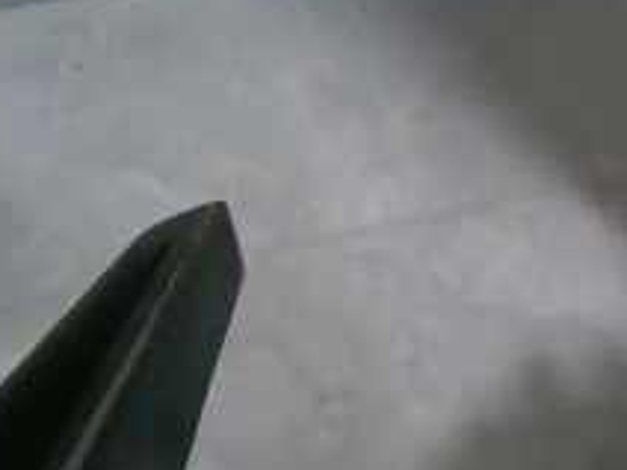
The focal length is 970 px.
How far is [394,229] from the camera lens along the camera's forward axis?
85.3cm

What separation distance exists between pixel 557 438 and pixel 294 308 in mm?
250

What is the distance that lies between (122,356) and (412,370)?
65.8 cm

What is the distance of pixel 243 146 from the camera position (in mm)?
894

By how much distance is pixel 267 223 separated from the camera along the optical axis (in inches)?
34.29

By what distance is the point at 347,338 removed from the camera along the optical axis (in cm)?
83.0

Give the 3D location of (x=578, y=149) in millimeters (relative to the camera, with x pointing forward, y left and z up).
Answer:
(849, -239, 79)

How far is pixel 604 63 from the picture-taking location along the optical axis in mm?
868

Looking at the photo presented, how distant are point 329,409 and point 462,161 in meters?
0.248

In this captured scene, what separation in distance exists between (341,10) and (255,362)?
0.334 meters

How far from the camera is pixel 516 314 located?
2.670 ft

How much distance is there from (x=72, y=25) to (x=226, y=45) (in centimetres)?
13.9

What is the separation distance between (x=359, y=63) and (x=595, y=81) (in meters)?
0.218

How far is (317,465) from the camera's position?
804 mm

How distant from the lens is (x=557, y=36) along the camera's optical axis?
0.882 m

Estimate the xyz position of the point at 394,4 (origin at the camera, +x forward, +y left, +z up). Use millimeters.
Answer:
(912, -79, 216)

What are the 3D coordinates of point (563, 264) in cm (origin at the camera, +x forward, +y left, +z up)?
(82.0, -21.8, -2.5)

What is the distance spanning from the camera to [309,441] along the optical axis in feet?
2.660
